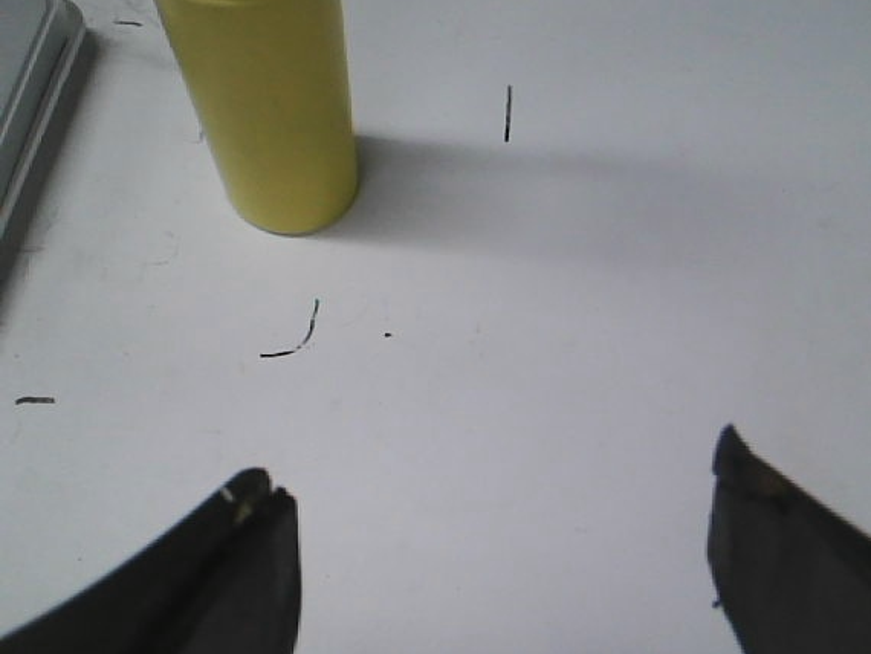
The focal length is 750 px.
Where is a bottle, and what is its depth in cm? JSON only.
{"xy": [252, 26], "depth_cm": 24.9}
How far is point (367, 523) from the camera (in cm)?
30.8
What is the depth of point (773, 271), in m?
0.380
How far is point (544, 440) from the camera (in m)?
0.330
